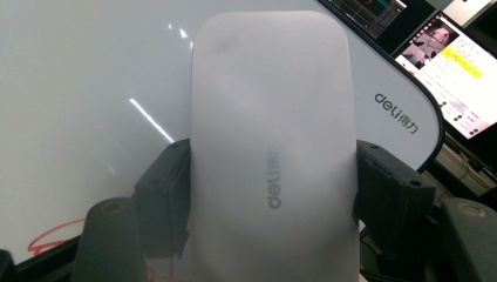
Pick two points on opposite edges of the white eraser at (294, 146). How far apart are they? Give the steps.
Actual span ~ 5.8 cm
Endpoints: (191, 146), (355, 146)
Span in the image = 355 - 191 = 164 px
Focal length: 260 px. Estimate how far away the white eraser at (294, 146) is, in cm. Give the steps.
Distance from the camera = focal length * actual span / span in the image = 260 * 5.8 / 164 = 9.2 cm
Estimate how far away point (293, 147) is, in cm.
8.8
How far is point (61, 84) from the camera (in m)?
0.155
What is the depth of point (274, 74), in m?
0.092
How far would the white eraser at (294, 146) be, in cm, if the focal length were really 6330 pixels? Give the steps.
Distance from the camera = focal length * actual span / span in the image = 6330 * 5.8 / 164 = 223.9 cm
